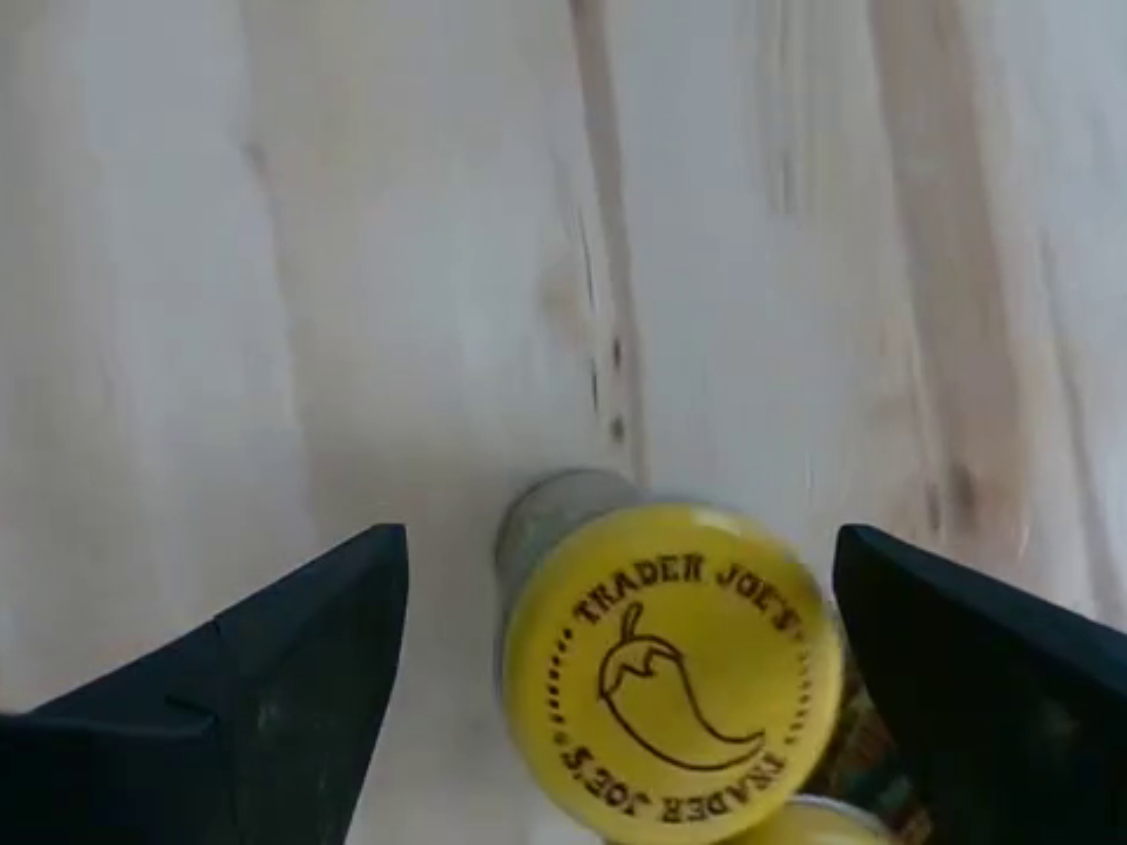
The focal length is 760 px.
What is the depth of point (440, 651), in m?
0.209
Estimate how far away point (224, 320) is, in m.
0.205
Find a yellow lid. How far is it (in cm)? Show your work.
Position in the image: (672, 649)
Endpoints: (505, 674), (841, 674)
Apparent size = 841 - 505 = 336 px
True size: about 4.7 cm
Distance from the camera = focal length * true size / apparent size = 760 * 4.7 / 336 = 10.6 cm
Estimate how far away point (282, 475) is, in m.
0.206
